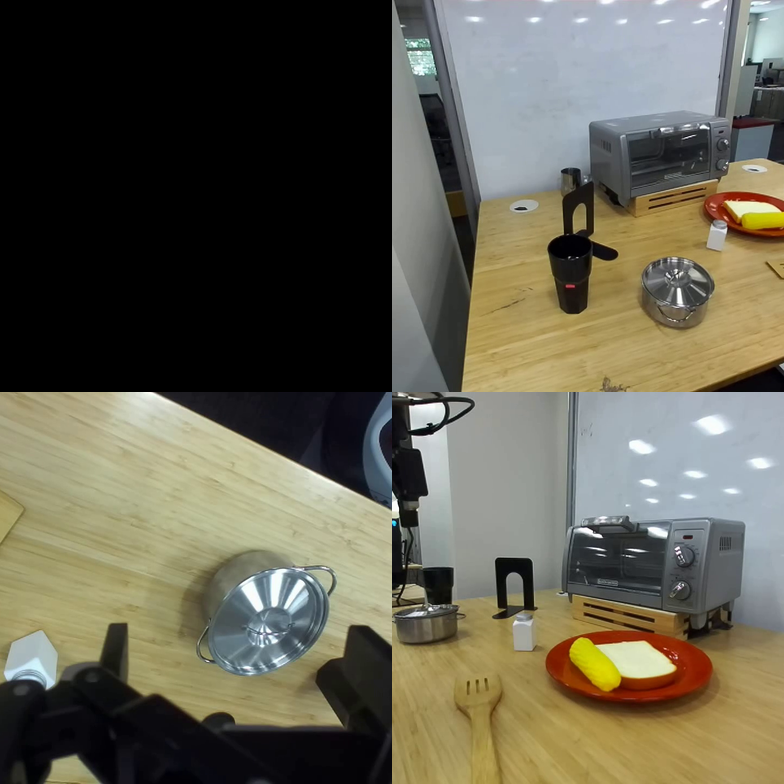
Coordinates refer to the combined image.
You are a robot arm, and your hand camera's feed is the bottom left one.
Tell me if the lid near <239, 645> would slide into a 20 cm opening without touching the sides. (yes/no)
yes

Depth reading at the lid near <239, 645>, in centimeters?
39.0

